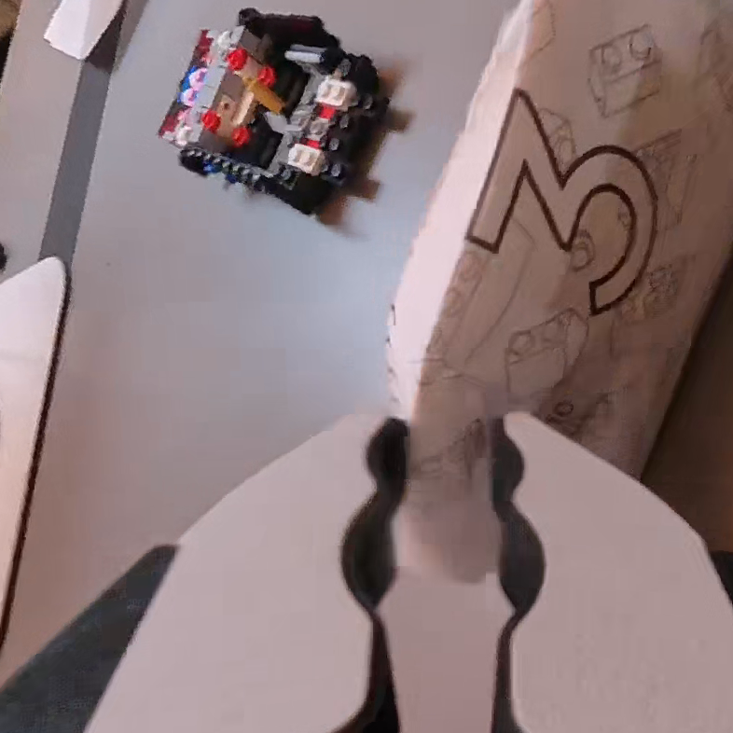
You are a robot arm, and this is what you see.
Between the grey table seen at (218, 356) and the white paper parts bag seen at (586, 201), the nearer to the camera turns out to be the white paper parts bag.
Seen from the camera, the spot at pixel (561, 523) lies at a depth of 9 centimeters.
distance from the white paper parts bag seen at (586, 201) to the grey table seen at (218, 356) is roughly 20 centimeters
The estimated depth of the spot at pixel (388, 111) from the camera is 28 centimeters.
Measured point to point, the spot at pixel (561, 523) and the spot at pixel (407, 311) are 5 centimeters apart.
In camera coordinates, the spot at pixel (601, 231) has a depth of 13 centimeters.
A string stretched from the spot at pixel (43, 595) to the spot at pixel (601, 231) would measure 32 centimeters.
Along the camera's viewing axis, the spot at pixel (43, 595) is 36 centimeters out.
